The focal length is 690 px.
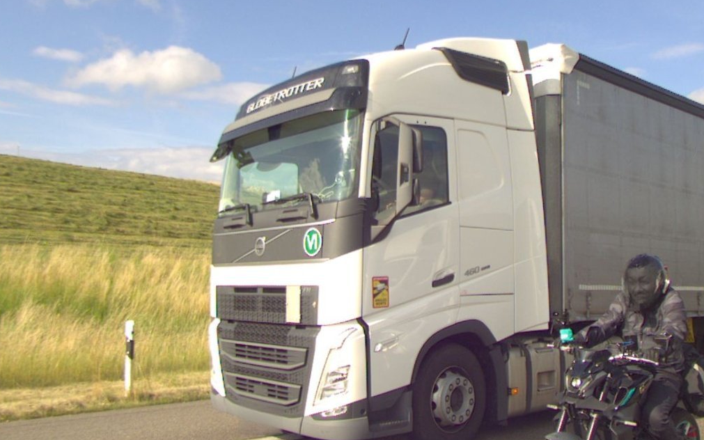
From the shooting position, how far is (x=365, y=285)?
18.4 ft

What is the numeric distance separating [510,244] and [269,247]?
2329mm

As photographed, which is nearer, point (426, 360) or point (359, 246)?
point (359, 246)

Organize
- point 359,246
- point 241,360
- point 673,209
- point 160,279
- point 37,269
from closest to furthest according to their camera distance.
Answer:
point 359,246 → point 241,360 → point 673,209 → point 37,269 → point 160,279

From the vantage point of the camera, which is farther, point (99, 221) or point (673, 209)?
point (99, 221)

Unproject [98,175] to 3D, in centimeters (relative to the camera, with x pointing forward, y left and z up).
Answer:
(6368, 2289, 377)

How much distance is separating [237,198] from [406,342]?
262 cm

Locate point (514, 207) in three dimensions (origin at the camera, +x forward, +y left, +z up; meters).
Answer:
(6.79, -1.60, 0.12)

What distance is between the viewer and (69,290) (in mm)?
19695

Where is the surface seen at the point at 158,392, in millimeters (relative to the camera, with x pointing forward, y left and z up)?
(9839, 2777, -2379)

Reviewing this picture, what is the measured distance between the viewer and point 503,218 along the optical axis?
6.69 metres

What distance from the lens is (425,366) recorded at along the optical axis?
597 centimetres

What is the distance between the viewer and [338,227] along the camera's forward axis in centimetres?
564

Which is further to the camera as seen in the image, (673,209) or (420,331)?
(673,209)

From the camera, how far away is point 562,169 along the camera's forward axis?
290 inches

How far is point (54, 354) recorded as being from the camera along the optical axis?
11.7 m

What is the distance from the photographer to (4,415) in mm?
7942

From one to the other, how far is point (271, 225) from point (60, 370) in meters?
6.91

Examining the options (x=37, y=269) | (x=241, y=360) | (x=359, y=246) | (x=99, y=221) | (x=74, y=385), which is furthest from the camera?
(x=99, y=221)

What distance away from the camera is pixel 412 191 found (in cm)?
558

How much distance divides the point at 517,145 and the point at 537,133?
0.30m

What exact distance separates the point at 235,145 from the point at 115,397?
167 inches

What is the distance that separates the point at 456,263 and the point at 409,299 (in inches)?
25.5
